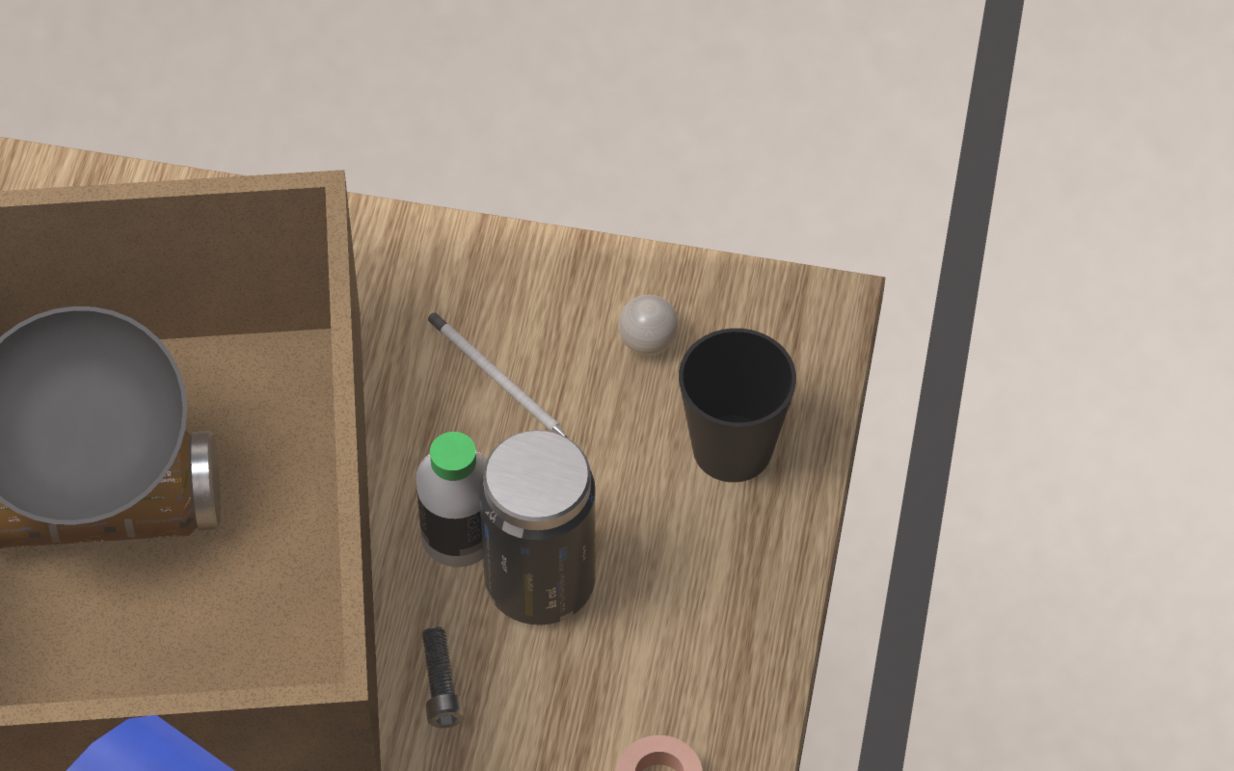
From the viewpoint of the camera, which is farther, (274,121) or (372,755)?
(274,121)

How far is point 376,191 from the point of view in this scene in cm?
343.7

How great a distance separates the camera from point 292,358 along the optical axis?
7.422 ft

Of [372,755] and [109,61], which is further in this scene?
[109,61]

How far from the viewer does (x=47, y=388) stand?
7.012 feet

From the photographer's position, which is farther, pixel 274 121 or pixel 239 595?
pixel 274 121

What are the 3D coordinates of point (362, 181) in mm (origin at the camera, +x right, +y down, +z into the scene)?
(-274, -219, 3444)

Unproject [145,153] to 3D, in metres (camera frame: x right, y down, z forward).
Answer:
(-0.510, -0.250, 3.462)

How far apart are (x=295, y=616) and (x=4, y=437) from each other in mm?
227

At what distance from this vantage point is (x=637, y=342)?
88.28 inches

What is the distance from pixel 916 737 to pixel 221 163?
3.255 feet

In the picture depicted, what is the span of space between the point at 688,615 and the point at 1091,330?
1.29 meters

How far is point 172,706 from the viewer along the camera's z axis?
1.92 meters

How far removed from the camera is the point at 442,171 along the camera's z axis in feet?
11.33

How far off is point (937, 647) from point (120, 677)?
120.2 centimetres

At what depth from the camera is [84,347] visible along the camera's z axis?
2.13 meters

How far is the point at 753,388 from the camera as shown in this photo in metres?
2.21
